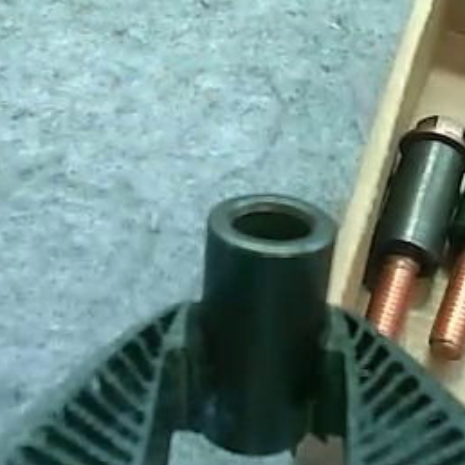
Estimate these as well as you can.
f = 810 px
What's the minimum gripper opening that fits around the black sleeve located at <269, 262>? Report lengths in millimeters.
Approx. 18 mm.
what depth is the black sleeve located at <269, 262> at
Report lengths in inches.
Approx. 4.3 in.
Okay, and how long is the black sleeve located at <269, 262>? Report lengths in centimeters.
Approx. 3.8 cm.
